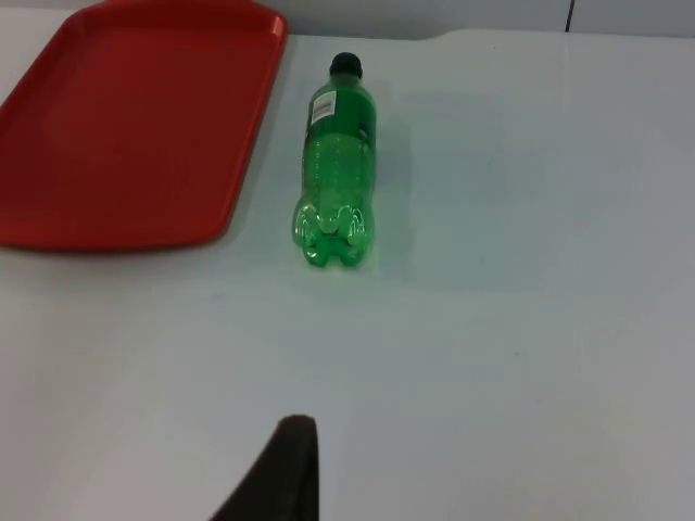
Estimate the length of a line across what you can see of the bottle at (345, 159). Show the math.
Physical span ≈ 5.7 cm
Endpoints: (302, 158), (373, 160)
Span in pixels = √((373 − 302)² + (160 − 158)²) = 71 px
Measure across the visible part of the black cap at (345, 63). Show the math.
Physical span ≈ 2.7 cm
Endpoints: (332, 63), (361, 65)
Span in pixels = √((361 − 332)² + (65 − 63)²) = 29 px
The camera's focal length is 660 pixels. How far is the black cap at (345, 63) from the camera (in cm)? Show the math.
Depth = focal length × physical span / span in pixels = 660 × 2.7 / 29 = 61.4 cm
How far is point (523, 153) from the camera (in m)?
0.584
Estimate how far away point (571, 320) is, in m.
0.466
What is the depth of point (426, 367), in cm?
44.9
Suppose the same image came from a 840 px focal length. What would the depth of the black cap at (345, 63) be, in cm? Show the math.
Depth = focal length × physical span / span in pixels = 840 × 2.7 / 29 = 78.2 cm
